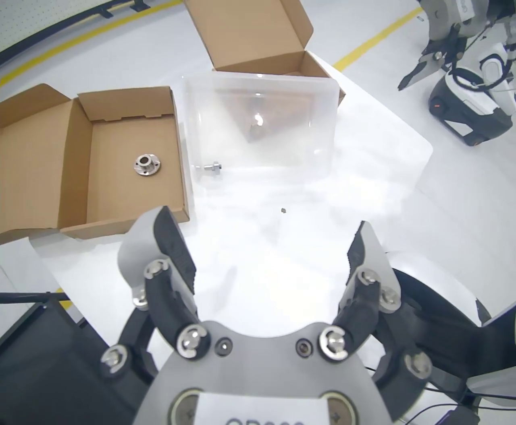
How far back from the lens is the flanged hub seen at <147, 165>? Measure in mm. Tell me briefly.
Maybe 420 millimeters.

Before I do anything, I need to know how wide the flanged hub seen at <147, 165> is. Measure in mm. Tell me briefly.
Just about 56 millimeters.

